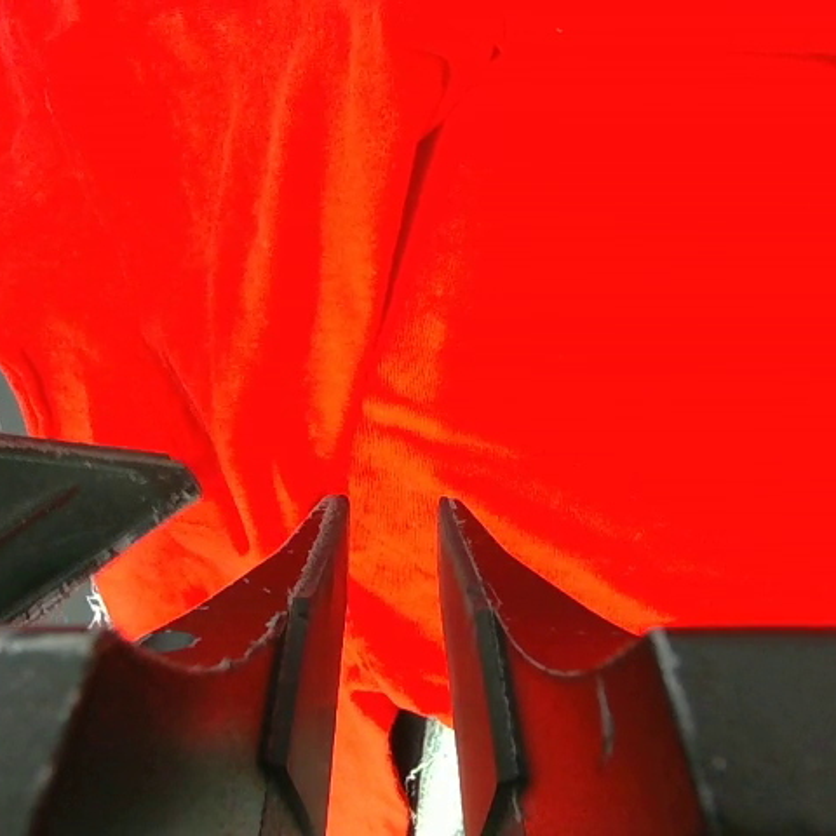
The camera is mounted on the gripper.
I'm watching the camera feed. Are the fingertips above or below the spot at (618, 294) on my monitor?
Below
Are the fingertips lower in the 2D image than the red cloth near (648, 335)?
Yes
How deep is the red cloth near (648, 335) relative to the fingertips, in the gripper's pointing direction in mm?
45 mm
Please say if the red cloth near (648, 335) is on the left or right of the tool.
Right
